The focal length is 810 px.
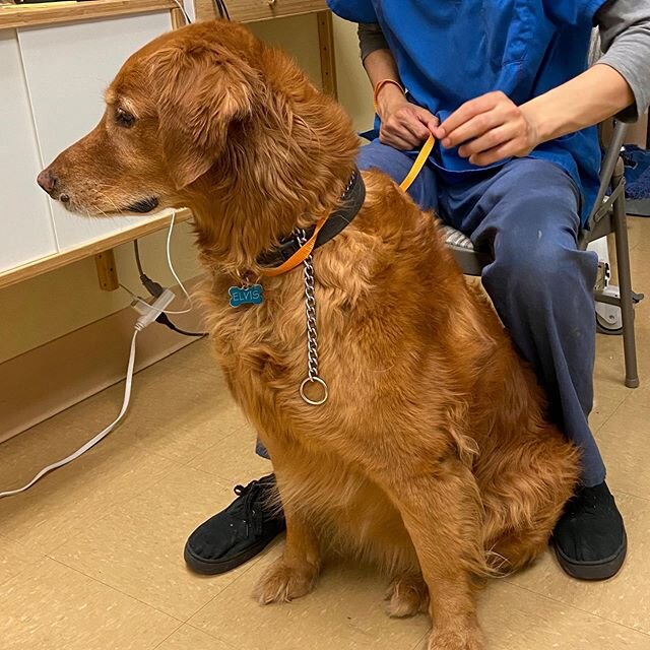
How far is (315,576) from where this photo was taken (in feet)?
4.75

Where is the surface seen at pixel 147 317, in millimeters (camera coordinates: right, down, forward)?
(-461, -20, 2113)

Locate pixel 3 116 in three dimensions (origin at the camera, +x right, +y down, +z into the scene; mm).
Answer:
(-568, -369, 1435)

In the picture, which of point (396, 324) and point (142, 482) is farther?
point (142, 482)

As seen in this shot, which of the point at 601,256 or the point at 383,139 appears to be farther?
the point at 601,256

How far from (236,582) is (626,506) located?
763 millimetres

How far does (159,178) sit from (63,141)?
1.84 ft

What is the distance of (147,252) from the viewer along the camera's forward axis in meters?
2.29

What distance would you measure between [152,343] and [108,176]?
1.22 m

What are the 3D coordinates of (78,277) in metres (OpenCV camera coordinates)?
(-0.64, -0.12, 2.12)

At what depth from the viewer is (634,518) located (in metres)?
1.55

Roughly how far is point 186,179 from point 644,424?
1278mm

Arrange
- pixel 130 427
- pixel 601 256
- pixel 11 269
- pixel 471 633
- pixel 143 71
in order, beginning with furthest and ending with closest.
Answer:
pixel 601 256 > pixel 130 427 > pixel 11 269 > pixel 471 633 > pixel 143 71

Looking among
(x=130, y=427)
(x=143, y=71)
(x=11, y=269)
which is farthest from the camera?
(x=130, y=427)

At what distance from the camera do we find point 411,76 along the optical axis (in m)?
1.56

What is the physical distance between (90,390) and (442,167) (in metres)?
1.16

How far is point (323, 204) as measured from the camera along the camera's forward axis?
1.09 m

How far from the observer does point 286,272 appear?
1.12m

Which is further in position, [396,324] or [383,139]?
[383,139]

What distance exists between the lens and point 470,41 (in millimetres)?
1437

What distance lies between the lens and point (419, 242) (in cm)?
118

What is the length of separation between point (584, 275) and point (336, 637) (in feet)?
2.32

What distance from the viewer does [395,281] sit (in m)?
1.13
